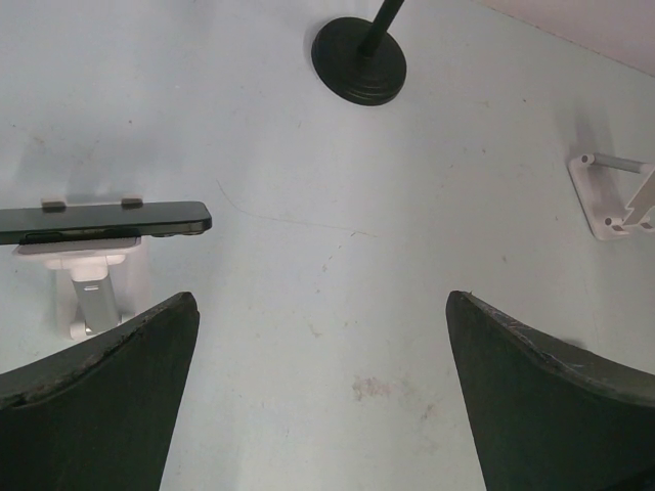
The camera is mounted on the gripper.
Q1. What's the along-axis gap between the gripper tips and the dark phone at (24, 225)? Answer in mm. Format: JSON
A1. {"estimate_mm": 92}

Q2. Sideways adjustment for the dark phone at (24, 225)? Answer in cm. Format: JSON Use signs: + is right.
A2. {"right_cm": -17.4}

